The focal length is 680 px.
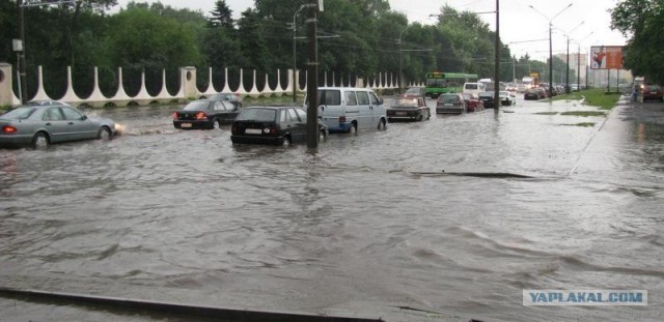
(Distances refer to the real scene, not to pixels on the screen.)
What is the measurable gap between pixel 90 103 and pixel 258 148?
3410cm

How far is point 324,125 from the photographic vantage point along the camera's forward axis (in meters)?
23.5

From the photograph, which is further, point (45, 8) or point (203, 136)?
point (45, 8)

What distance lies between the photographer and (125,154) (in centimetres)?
1864

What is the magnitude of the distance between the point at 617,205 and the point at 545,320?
602 centimetres

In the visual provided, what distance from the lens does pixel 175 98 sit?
6000 cm

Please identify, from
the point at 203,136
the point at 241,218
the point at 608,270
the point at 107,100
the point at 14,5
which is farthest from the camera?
the point at 14,5

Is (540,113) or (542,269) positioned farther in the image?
(540,113)

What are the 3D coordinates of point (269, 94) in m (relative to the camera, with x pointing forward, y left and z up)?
(76.44, 7.10, 7.52)

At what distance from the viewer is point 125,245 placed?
802 centimetres

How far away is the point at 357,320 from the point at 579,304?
2042 millimetres

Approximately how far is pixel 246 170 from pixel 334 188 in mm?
3441

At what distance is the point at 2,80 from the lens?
137 ft

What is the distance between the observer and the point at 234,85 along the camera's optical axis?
72.8 m

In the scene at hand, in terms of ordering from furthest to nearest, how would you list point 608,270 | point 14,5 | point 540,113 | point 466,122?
point 14,5 → point 540,113 → point 466,122 → point 608,270

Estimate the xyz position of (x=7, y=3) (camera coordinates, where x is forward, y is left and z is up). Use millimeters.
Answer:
(63000, 30247, 14712)

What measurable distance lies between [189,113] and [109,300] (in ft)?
75.0

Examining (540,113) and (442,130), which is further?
(540,113)

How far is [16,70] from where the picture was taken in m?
49.6

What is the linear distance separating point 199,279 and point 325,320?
1.88m

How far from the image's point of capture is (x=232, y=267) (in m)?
7.09

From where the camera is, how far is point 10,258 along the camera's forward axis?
7523 millimetres

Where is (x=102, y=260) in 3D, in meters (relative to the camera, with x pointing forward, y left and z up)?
(7.39, 2.51, -1.09)
